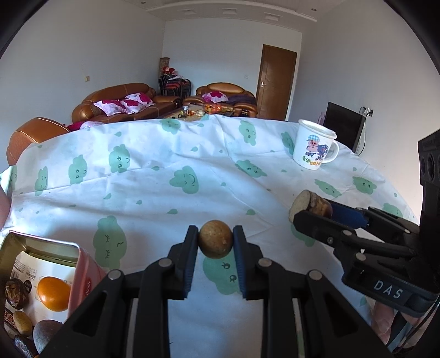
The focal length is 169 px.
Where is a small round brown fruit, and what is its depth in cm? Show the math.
Position in the image: (216, 238)
Edges: (215, 219), (215, 259)
Size in the image = 259 - 219 = 40 px
Actual size ≈ 2.7 cm
Distance from the camera = focal length × actual size / size in the image = 169 × 2.7 / 40 = 11.4 cm
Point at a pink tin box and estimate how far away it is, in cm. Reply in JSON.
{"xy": [83, 272], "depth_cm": 8.6}
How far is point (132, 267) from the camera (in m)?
0.137
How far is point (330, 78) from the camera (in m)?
1.796
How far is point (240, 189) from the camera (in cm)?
24.7
